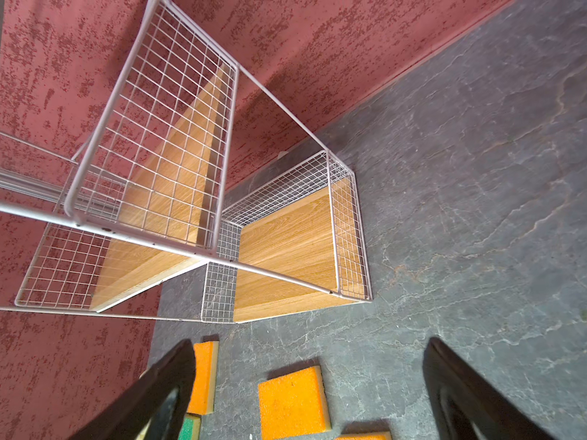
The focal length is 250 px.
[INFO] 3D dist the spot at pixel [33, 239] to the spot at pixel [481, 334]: 98.2 centimetres.
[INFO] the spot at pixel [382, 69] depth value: 42.5 centimetres.
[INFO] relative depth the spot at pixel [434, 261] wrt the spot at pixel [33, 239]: -39.2 centimetres.
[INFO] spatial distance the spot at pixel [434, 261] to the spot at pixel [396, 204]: 9.1 centimetres.
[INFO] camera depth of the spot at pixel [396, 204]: 35.0 centimetres.
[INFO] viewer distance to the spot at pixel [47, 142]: 57.4 centimetres.
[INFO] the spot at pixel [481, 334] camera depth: 24.7 centimetres.
